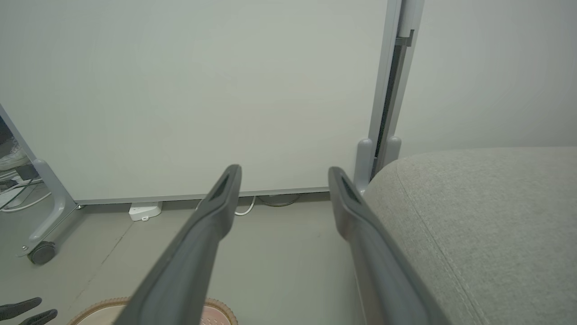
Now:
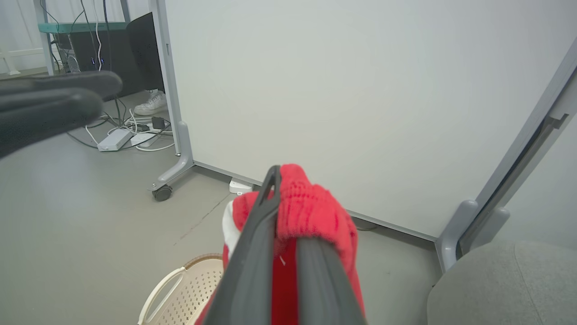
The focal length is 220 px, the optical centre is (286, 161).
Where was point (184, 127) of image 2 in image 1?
[42, 164]
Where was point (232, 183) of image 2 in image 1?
[133, 210]
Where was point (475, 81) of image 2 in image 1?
[322, 18]
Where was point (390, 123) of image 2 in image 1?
[264, 87]
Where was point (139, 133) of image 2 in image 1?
[5, 192]
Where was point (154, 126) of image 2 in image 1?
[23, 178]
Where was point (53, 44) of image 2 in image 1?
out of view
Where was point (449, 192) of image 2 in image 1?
[344, 138]
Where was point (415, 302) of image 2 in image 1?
[349, 253]
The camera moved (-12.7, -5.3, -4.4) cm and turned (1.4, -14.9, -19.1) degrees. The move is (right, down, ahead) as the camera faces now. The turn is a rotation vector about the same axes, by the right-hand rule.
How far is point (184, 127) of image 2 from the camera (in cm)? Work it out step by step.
In image 1: (42, 164)
Lens distortion: too large to triangulate
Depth ≈ 82.4 cm
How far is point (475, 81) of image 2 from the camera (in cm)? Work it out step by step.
In image 1: (322, 18)
Lens distortion: too large to triangulate
Depth ≈ 45.1 cm
